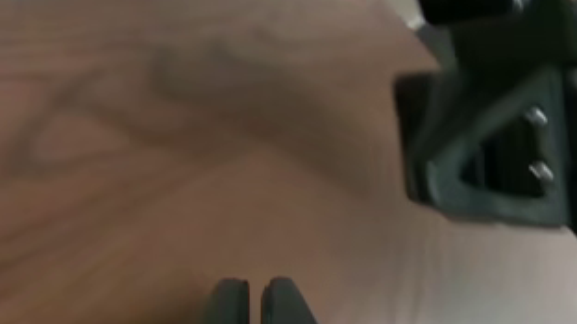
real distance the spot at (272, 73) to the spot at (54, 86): 24 cm
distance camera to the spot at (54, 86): 35 cm
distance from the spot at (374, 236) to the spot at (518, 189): 29 cm
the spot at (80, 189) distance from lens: 33 cm
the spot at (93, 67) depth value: 39 cm
